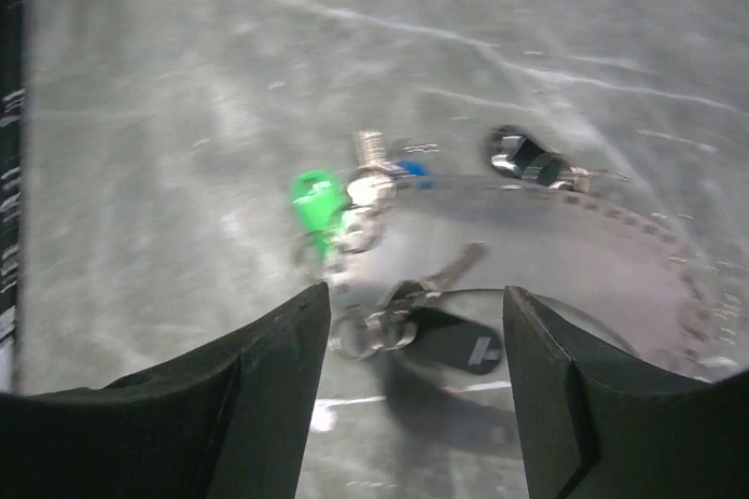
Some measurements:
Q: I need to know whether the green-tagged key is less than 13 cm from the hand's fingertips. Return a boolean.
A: True
